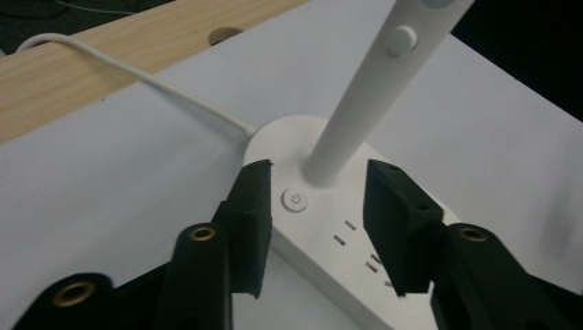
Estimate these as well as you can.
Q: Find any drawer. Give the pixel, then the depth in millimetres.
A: No drawer in view, so I can't say.
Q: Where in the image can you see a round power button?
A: column 296, row 200
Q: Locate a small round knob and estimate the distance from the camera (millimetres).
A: column 402, row 39, 102 mm
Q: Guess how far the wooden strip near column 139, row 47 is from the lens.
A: 280 mm
